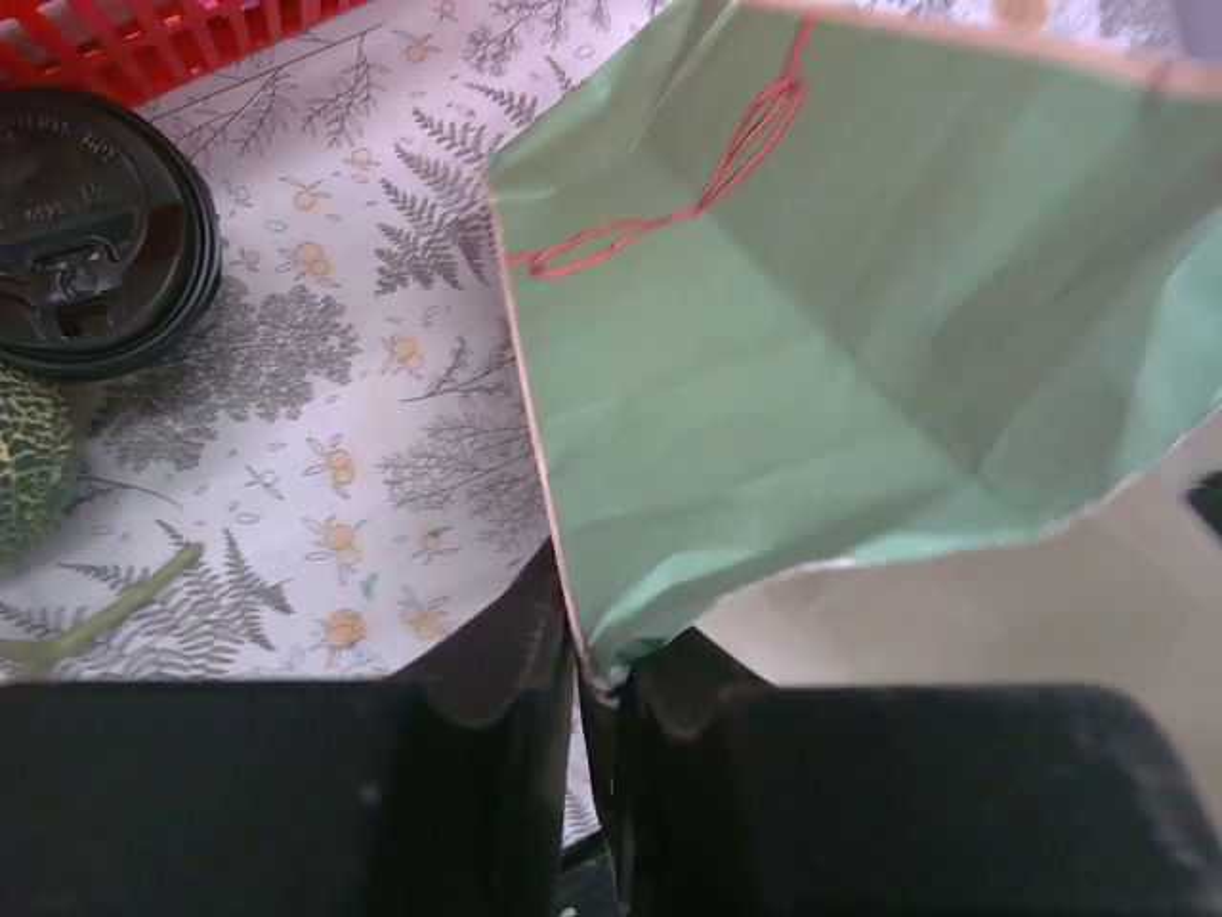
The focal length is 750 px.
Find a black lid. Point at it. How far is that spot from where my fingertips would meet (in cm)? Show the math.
Where the fingertips would meet: pixel (589, 556), depth: about 14.9 cm
Black lid: pixel (107, 218), depth: about 23.3 cm
Ahead = object depth - fingertip depth = 23.3 - 14.9 = 8.4 cm
Right of the fingertips: about -15.3 cm
Down from the fingertips: about -9.6 cm
Straight-line distance = sqrt(ahead^2 + right^2 + down^2) = sqrt(8.4^2 + (-15.3)^2 + (-9.6)^2) = 19.9 cm
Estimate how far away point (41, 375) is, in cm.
23.9
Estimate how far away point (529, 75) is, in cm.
36.6
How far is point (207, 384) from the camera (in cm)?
33.5
